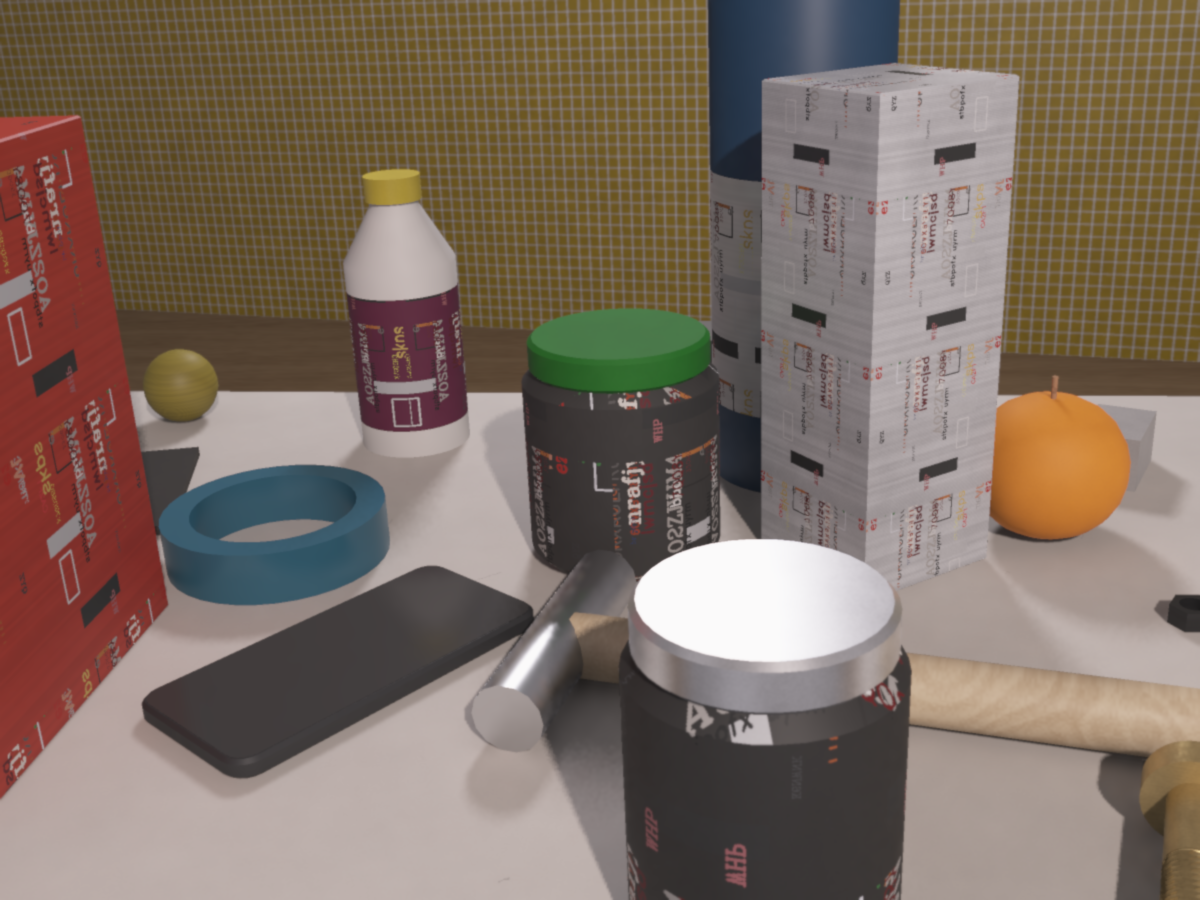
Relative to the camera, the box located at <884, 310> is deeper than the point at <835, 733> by 19.7 cm.
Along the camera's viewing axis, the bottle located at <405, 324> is 71.8 cm out.
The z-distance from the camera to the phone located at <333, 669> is 52.2 cm.
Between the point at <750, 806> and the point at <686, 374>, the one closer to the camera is the point at <750, 806>.
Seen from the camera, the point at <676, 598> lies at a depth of 35.4 cm.
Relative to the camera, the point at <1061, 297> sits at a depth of 346.9 cm.
